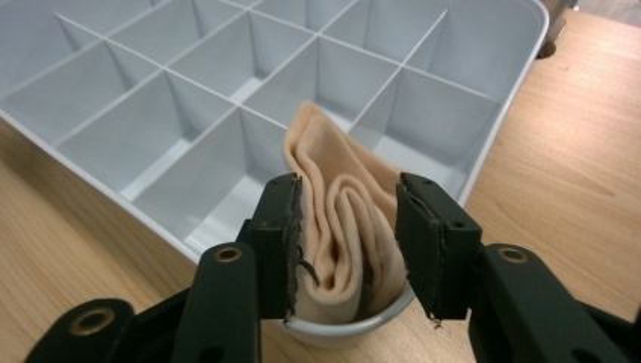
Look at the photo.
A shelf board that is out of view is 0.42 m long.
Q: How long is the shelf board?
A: The shelf board is 0.42 m long.
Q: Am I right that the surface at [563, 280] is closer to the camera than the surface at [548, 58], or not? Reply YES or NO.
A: YES
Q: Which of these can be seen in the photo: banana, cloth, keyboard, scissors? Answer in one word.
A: Cloth
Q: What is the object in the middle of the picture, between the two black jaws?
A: A folded beige cloth
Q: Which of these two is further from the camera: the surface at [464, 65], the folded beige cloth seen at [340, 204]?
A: the surface at [464, 65]
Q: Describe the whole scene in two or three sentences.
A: A black gripper reaches in from the bottom of the view, with its two jaws on either side of a folded beige fabric item. Behind it is a pale grey tray divided into square compartments. The tray rests on a light wood-grain surface.
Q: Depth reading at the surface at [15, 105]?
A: 0.197 metres
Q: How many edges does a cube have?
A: A cube has 12 edges.
